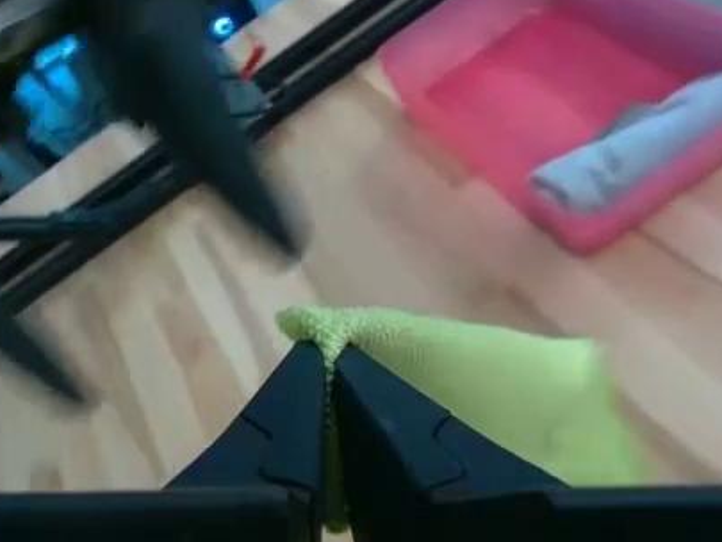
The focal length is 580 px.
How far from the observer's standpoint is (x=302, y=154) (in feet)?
1.93

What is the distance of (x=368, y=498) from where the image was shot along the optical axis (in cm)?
8.0

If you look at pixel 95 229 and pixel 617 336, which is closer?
pixel 617 336

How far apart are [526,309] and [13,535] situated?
1.443 ft

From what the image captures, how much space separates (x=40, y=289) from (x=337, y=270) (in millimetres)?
327

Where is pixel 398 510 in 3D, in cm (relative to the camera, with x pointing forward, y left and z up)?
(6.8, -0.4, -2.8)

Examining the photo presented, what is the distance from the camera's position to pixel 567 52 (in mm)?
554

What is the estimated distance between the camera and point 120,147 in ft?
2.14

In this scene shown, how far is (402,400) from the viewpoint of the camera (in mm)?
81

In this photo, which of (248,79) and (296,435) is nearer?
(296,435)

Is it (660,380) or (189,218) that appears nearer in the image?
(660,380)

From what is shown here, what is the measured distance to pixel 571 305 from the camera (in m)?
0.44

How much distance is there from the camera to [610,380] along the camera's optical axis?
0.41 m

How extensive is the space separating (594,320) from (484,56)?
0.29m

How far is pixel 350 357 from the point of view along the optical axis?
0.320ft

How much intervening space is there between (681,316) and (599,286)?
0.176ft

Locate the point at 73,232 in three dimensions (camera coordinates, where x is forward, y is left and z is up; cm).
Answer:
(55.2, 29.1, 3.9)
